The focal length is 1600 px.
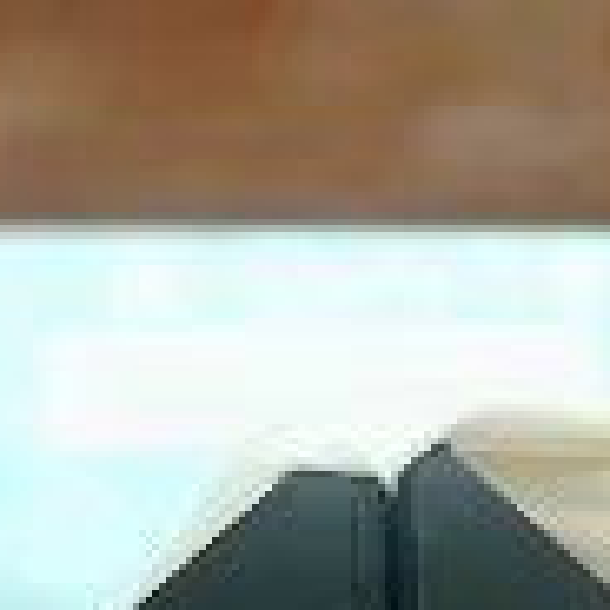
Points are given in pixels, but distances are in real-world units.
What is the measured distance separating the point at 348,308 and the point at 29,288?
173 mm

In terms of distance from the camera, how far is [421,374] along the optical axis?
854 mm

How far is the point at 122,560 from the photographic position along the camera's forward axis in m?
0.713

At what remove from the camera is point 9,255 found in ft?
2.684

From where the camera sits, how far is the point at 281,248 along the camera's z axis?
2.909ft

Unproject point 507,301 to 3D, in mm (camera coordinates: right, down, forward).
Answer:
(117, -2, 918)

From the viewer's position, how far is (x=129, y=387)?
0.782 m

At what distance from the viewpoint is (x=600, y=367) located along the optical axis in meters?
0.903

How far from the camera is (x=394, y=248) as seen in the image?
3.009ft

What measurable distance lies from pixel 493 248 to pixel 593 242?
0.248 feet

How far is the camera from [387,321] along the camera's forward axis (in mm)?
875

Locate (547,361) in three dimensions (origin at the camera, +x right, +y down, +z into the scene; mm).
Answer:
(136, 32, 894)

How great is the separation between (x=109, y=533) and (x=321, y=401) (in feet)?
0.482

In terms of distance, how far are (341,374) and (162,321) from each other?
97 millimetres

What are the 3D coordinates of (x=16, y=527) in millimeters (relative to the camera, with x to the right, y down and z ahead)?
(-125, 96, 707)

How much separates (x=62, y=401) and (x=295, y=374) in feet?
0.409

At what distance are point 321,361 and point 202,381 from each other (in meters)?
0.070

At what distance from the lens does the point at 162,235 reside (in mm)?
863
